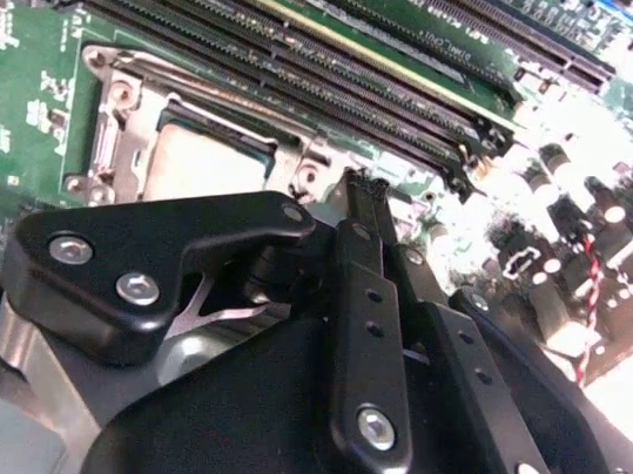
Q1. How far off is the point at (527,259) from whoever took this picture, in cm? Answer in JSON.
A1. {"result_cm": 17.3}

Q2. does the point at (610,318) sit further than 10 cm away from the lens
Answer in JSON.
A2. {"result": true}

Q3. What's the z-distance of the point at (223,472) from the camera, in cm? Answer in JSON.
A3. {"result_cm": 5.7}

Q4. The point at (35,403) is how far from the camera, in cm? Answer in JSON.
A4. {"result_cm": 7.9}

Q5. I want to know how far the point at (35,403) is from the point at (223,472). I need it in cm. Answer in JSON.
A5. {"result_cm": 4.2}

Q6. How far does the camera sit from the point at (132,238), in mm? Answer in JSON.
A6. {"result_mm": 82}

